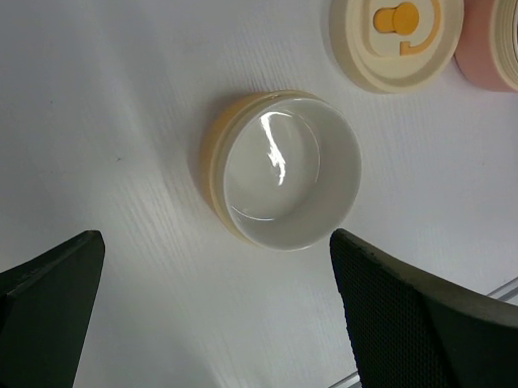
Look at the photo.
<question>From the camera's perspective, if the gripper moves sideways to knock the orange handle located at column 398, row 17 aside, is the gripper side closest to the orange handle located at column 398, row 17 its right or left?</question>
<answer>right</answer>
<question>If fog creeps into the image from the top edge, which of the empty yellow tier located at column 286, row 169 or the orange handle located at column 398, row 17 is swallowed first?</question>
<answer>the orange handle</answer>
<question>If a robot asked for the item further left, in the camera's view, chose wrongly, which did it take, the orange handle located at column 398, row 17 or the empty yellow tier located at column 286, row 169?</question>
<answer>the orange handle</answer>
